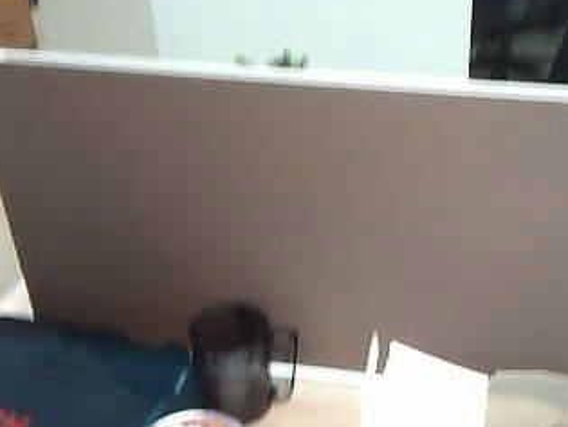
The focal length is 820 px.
For this image, determine the depth of the surface at x=100, y=325. Give it in cm. Digits only. Answer: 91.9
need distance the surface at x=399, y=13 to the surface at x=29, y=274
Give it in cm. Digits only. Answer: 152.2
depth from camera for the surface at x=235, y=170
Give it in cm. Digits only. Answer: 76.7
Find the depth of the surface at x=399, y=13. Give it in cm. Digits only. Answer: 218.3
Compute the depth of the surface at x=91, y=316 in camera coordinates. Give it in cm. Digits only. Answer: 91.6
